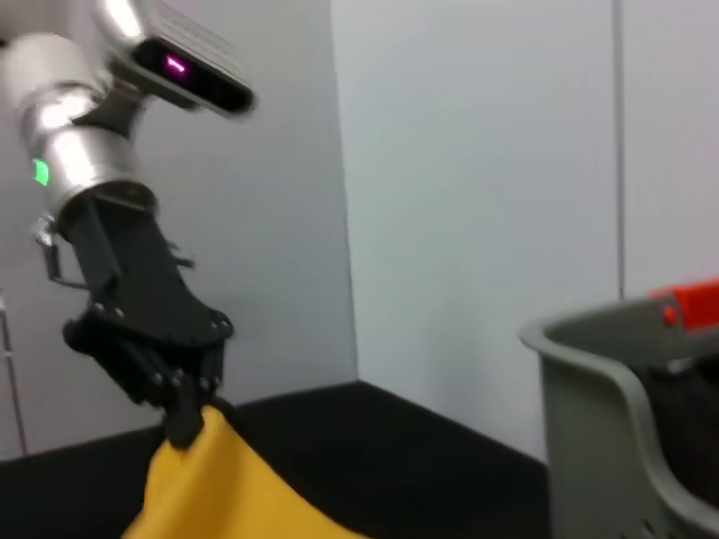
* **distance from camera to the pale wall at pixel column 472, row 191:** 65 centimetres
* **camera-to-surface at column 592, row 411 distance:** 24 centimetres
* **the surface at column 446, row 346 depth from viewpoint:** 72 centimetres
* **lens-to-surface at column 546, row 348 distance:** 26 centimetres
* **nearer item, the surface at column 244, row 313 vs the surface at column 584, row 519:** the surface at column 584, row 519
